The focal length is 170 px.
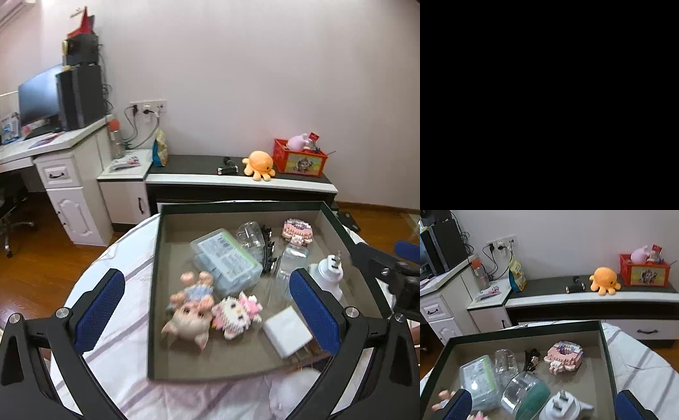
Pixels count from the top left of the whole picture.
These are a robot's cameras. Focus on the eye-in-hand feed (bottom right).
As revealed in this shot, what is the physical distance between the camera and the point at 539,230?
3.722 ft

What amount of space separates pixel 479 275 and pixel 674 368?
5.162 ft

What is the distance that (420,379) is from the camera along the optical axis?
3.995 ft

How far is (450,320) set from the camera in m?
1.022

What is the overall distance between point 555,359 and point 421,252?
1.544 metres

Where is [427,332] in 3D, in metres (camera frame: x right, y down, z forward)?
(-1.601, 0.171, 1.860)

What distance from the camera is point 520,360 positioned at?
0.942 feet

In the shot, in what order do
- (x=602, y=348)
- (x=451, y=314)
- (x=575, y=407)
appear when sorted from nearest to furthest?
(x=575, y=407) → (x=602, y=348) → (x=451, y=314)

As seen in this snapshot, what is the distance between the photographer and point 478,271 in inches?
48.82

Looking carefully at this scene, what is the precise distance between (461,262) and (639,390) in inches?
52.04

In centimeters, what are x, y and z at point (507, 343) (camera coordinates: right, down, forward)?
(-7.3, 4.8, 28.9)

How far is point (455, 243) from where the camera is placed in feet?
3.497

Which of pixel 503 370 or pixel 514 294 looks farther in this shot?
pixel 514 294

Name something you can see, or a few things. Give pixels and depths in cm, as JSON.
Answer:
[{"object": "striped white cover", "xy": [652, 372], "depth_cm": 22.0}, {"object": "white plug", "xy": [564, 415], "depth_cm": 15.1}, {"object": "green lid", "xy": [528, 394], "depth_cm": 18.0}]

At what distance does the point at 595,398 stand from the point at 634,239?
1211 millimetres

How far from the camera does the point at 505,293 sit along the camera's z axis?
1.175 metres

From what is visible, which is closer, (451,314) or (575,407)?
(575,407)

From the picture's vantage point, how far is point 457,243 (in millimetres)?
1090
